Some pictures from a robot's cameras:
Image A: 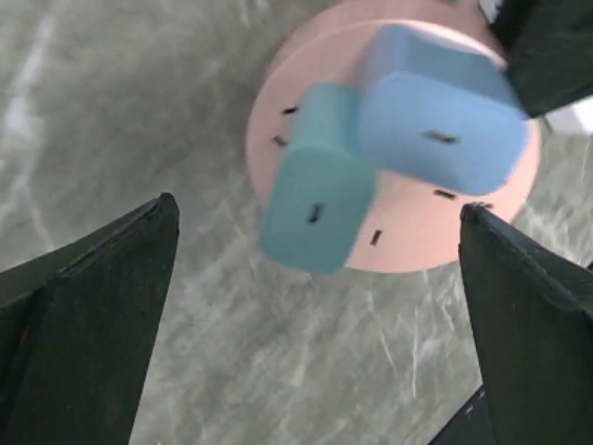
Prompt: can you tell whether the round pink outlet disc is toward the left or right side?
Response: right

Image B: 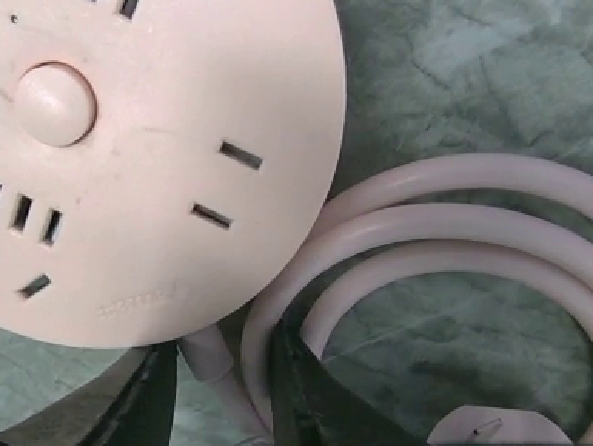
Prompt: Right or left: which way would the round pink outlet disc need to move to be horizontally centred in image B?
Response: right

